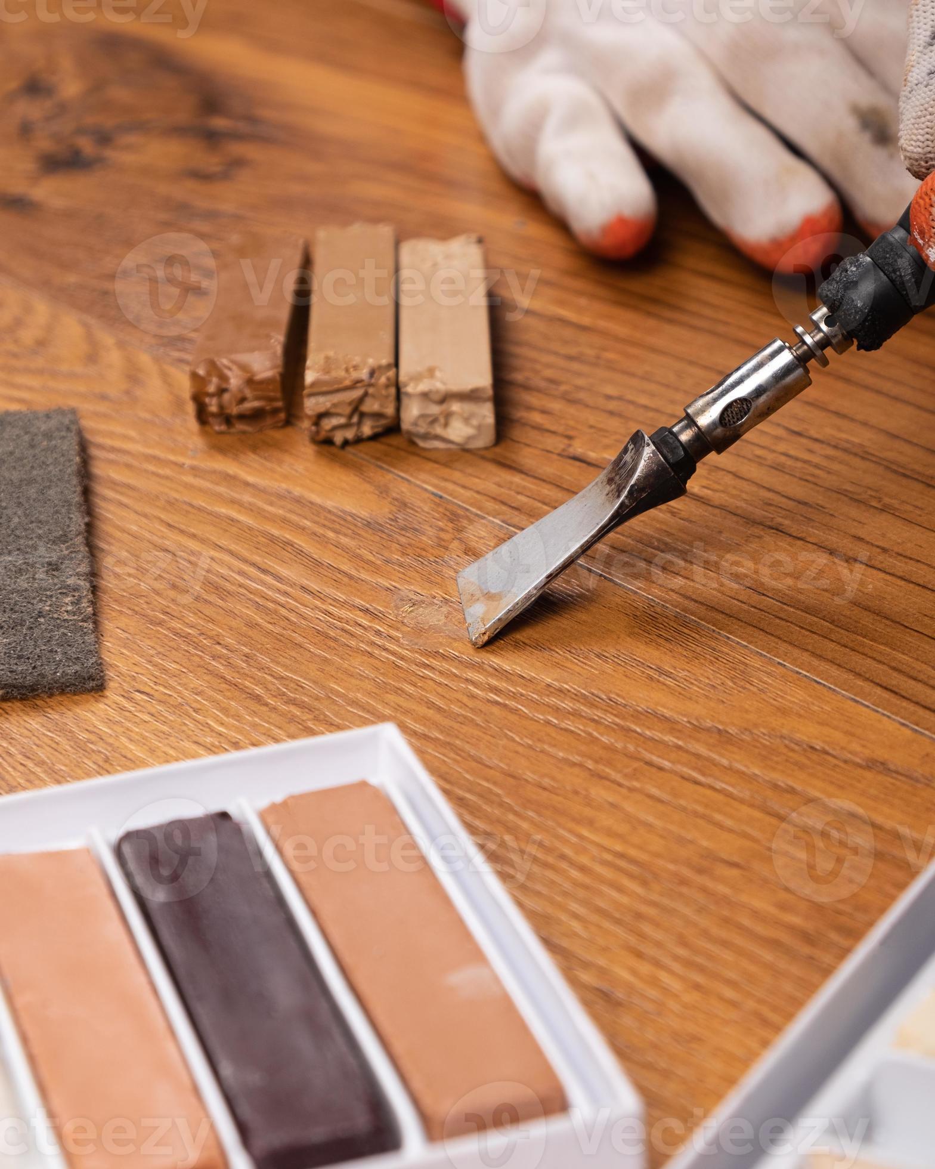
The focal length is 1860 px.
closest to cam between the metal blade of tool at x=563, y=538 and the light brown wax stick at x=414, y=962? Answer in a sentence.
Of the two, the metal blade of tool at x=563, y=538 and the light brown wax stick at x=414, y=962, the one nearest the camera is the light brown wax stick.
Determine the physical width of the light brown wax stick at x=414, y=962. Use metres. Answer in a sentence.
The real width of the light brown wax stick at x=414, y=962 is roughly 0.013m.
